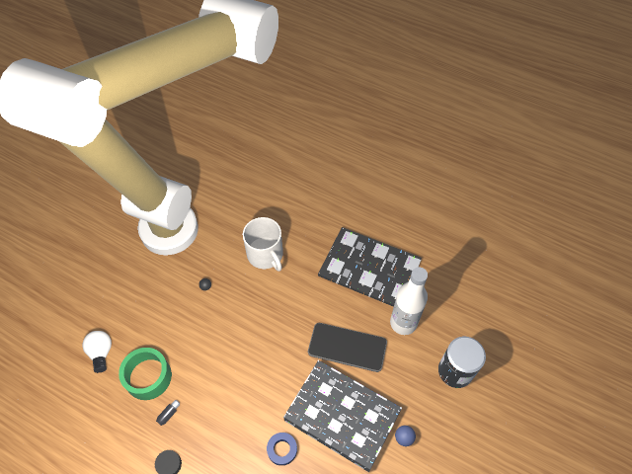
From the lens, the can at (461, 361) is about 44.8 in away.
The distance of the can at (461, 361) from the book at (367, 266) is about 12.7 in.
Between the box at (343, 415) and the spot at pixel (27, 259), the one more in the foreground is the box at (343, 415).
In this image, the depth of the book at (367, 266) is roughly 53.4 in.
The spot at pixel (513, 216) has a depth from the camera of 56.6 in.
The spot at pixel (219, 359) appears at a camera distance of 49.3 in.
